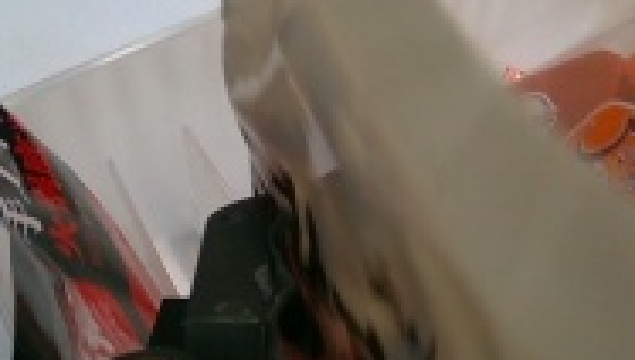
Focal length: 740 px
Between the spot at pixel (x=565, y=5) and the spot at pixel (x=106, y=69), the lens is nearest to the spot at pixel (x=106, y=69).
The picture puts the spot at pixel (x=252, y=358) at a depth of 8.0 cm.
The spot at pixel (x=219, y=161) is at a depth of 25.9 cm.
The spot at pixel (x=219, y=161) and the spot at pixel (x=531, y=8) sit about 13.9 cm from each other.
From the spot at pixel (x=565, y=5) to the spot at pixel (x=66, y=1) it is 22.6 cm.
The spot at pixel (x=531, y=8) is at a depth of 29.9 cm.
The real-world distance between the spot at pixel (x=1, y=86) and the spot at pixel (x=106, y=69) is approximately 13.9 cm.
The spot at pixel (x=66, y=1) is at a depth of 35.4 cm.
